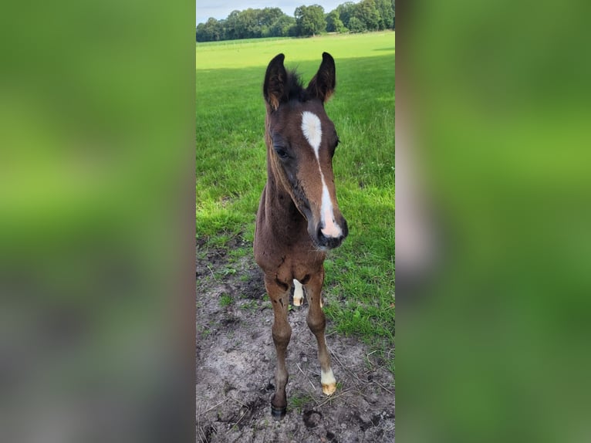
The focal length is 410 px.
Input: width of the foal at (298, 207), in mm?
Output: 256
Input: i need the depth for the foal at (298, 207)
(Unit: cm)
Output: 136.0
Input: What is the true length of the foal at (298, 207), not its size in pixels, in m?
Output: 1.200
